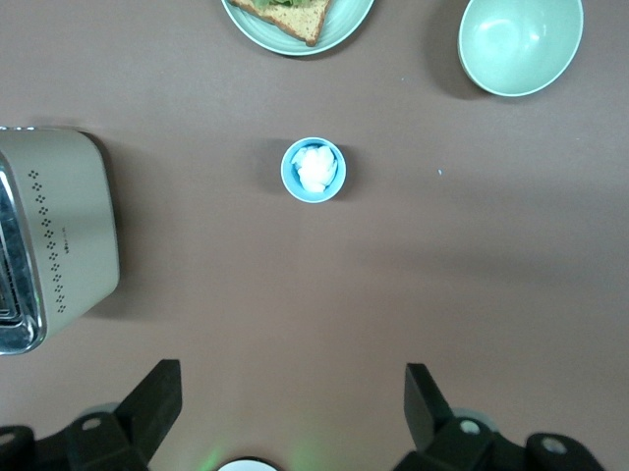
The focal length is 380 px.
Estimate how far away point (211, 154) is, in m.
0.536
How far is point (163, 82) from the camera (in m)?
0.512
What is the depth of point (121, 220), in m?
0.568
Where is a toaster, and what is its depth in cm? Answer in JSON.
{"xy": [54, 235], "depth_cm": 43.2}
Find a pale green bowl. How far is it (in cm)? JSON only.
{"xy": [520, 44], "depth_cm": 46.5}
